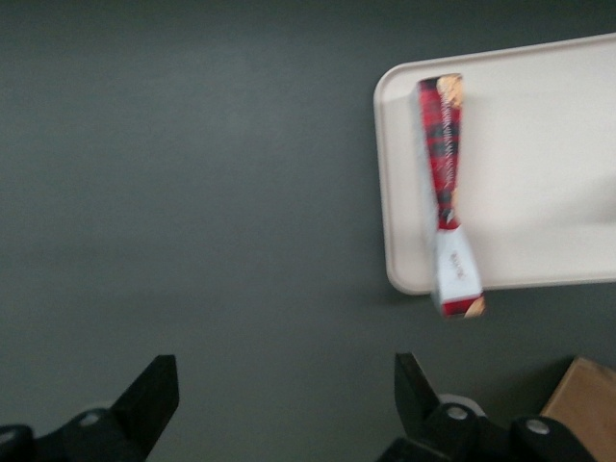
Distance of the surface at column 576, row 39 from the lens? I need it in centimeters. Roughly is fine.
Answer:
It's about 39 cm away.
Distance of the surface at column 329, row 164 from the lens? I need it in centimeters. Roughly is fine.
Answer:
It's about 45 cm away.
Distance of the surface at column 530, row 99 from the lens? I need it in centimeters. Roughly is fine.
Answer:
It's about 41 cm away.
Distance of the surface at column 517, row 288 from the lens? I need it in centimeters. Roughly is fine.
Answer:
It's about 45 cm away.
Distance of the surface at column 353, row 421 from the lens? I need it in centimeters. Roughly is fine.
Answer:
It's about 52 cm away.
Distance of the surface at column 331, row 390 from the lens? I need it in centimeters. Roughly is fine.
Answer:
It's about 51 cm away.
